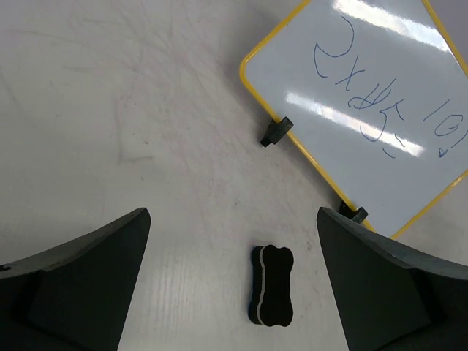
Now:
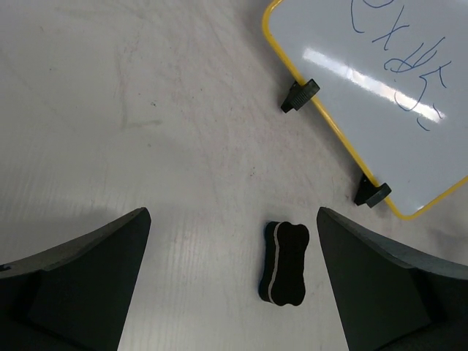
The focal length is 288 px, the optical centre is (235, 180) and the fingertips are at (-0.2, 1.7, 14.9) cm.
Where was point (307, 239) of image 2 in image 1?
[292, 261]
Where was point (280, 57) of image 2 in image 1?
[257, 100]
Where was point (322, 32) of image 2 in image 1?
[292, 77]
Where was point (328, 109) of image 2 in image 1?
[303, 142]
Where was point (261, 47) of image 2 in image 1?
[240, 92]
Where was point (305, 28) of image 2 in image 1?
[277, 75]
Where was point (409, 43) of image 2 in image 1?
[366, 84]
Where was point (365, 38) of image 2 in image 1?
[329, 81]
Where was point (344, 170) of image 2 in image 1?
[323, 198]
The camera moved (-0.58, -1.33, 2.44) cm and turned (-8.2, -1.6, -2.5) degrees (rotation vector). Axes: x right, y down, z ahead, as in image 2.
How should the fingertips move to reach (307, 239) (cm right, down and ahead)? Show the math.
Match in image 1: (292, 261)
Lens distortion: small
Without the rotation = (292, 261) rotated by (8.2, 1.6, 2.5) degrees = (296, 221)
Parallax in y = 221 - 239 = -18 px
Pixels from centre = 221 - 180 = 41 px
Depth = (focal length · move down - pixels from centre · move ahead) / parallax = (288 · (-1.33) - 41 · 2.44) / (-18) = (-383.04 - 100.04) / (-18) = -483.08 / (-18) = 26.8 cm
Right of the camera = (x - centre x) · depth / focal length = (307 - 235) · 26.8 / 288 = 6.7 cm
Down from the camera = (y - centre y) · depth / focal length = (239 - 180) · 26.8 / 288 = 5.5 cm
From the fingertips = (right, down, depth) - fingertips = (6.7, 5.5, 26.8) - (-0.2, 1.7, 14.9) = (6.9, 3.8, 11.9) cm
Between the fingers? no
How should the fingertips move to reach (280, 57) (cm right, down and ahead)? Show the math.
Match in image 1: (257, 100)
Lens distortion: small
Without the rotation = (257, 100) rotated by (8.2, 1.6, 2.5) degrees = (271, 54)
Parallax in x = 271 - 280 = -9 px, too small to triangulate
Depth ≈ 27.2 cm
Right of the camera = (x - centre x) · depth / focal length = (280 - 235) · 27.2 / 288 = 4.2 cm
Down from the camera = (y - centre y) · depth / focal length = (57 - 180) · 27.2 / 288 = -11.6 cm
From the fingertips = (right, down, depth) - fingertips = (4.2, -11.6, 27.2) - (-0.2, 1.7, 14.9) = (4.4, -13.3, 12.3) cm
Between the fingers? no
